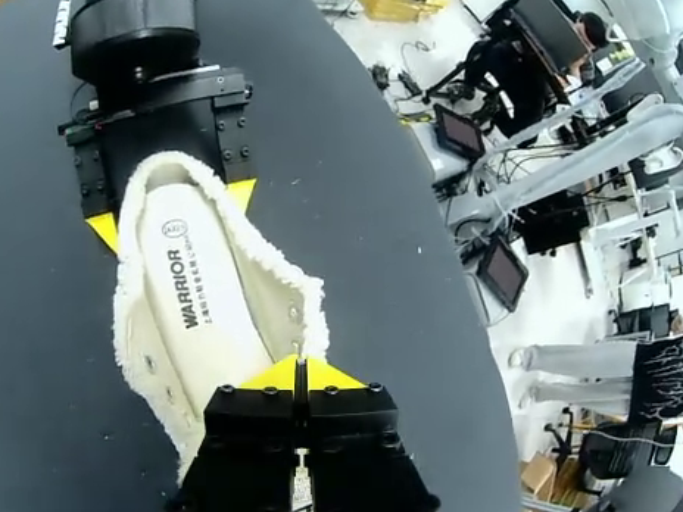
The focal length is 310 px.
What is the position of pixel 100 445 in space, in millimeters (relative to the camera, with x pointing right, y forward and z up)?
(-162, 138, -138)

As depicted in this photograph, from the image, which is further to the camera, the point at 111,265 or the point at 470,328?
the point at 470,328

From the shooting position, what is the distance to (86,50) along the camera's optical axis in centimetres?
8.2

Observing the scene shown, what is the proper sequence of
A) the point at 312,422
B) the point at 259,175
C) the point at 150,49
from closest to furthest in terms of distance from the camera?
the point at 312,422
the point at 150,49
the point at 259,175

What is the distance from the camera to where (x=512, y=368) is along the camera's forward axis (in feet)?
5.07

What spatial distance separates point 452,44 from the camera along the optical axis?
2080 mm

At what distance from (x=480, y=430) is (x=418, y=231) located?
0.25 meters

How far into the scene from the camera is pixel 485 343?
0.33m

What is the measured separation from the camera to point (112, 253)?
0.568ft

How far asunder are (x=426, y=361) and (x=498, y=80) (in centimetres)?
179.8

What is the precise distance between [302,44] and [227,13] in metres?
0.10

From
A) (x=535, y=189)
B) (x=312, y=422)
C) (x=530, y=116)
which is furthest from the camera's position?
(x=530, y=116)

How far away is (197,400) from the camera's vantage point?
0.16 metres

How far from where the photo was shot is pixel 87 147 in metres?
0.14

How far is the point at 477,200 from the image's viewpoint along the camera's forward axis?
1.10 meters

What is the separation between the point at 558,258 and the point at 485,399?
2.41 metres

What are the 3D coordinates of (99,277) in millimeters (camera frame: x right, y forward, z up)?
(-164, 165, -16)

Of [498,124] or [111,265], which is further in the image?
[498,124]

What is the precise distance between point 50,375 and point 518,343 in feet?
6.59

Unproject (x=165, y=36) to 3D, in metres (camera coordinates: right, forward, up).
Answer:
(-0.078, 0.100, 0.103)

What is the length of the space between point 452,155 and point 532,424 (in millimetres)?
1830

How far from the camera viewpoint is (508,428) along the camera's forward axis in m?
0.33

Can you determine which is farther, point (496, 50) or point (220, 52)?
point (496, 50)
